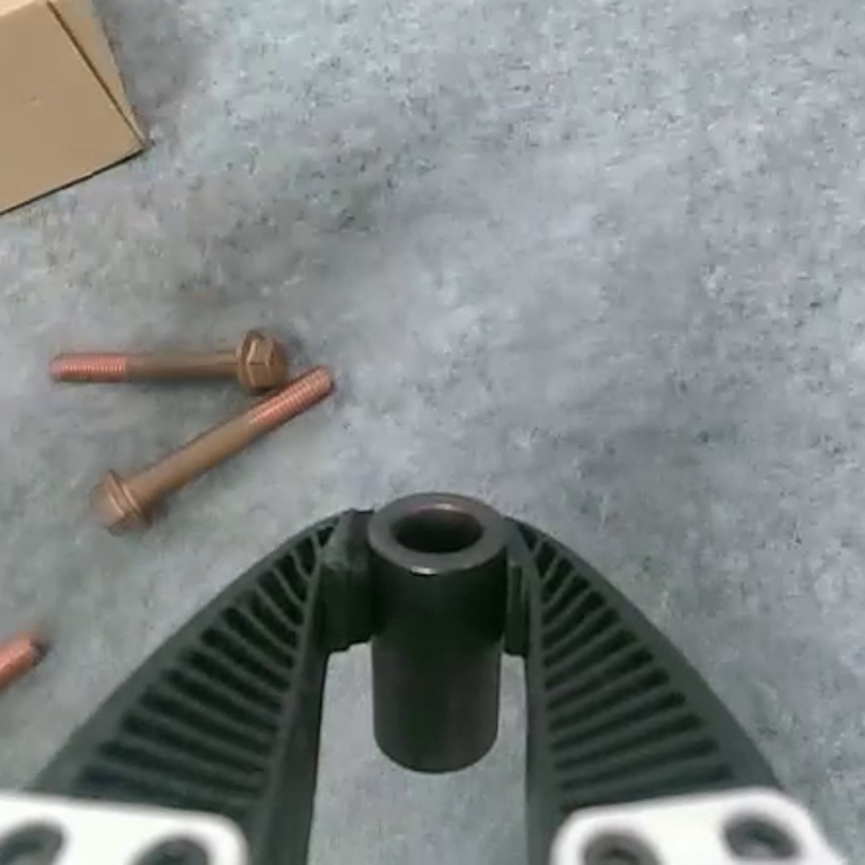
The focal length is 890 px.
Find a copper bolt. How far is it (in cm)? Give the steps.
Location: (125, 502)
Edges: (98, 513), (319, 401)
Apparent size = sqrt((319 - 98)^2 + (513 - 401)^2) = 248 px
Real size: about 6.7 cm
Distance = focal length * real size / apparent size = 890 * 6.7 / 248 = 24.0 cm
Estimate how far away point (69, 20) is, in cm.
26.3
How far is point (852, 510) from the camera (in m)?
0.233
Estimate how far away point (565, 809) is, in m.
0.082
